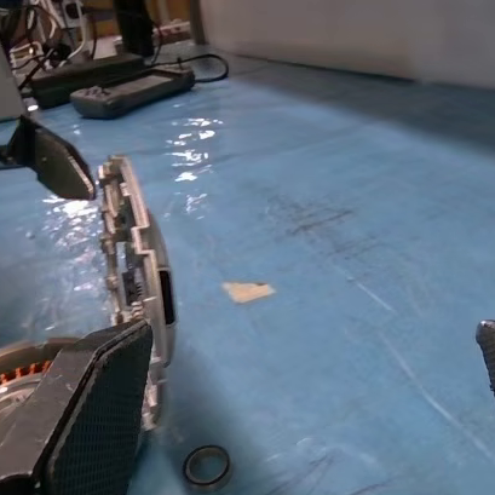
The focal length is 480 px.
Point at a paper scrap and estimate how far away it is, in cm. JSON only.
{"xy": [249, 292], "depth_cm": 29.2}
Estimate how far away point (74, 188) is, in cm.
23.1
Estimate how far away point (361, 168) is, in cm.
44.5
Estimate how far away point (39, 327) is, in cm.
30.0
